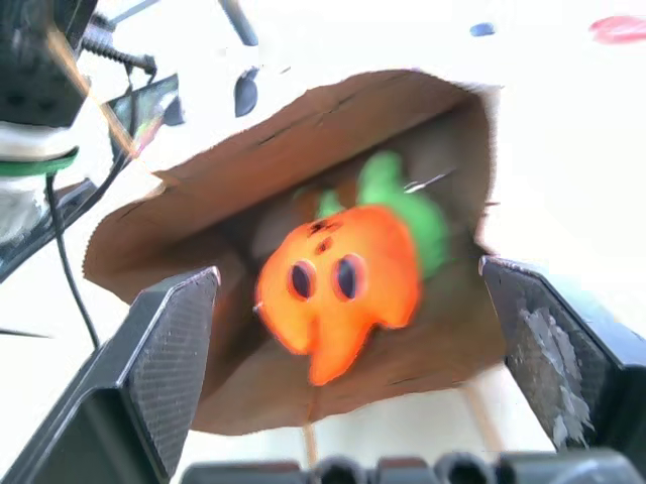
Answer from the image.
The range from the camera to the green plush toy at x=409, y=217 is 220 millimeters.
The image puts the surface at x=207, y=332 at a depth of 100 millimeters.
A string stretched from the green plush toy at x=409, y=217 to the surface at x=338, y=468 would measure 176 millimeters.
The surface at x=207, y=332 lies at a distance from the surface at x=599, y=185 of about 270 millimeters.
